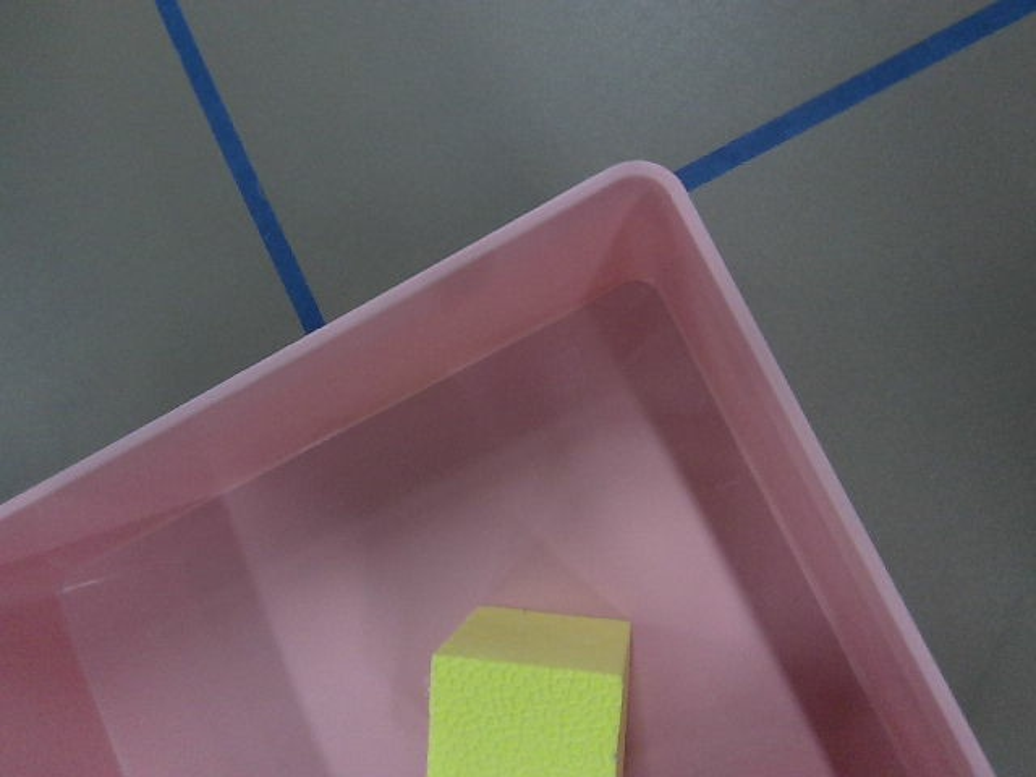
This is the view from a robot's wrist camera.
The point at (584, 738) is 2.5 in above the table.
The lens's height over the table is 11.7 in.
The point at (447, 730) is 2.5 in above the table.
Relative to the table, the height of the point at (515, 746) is 2.5 in.
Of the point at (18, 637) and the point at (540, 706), the point at (540, 706) is higher.
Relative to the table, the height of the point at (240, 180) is 0.0 in.
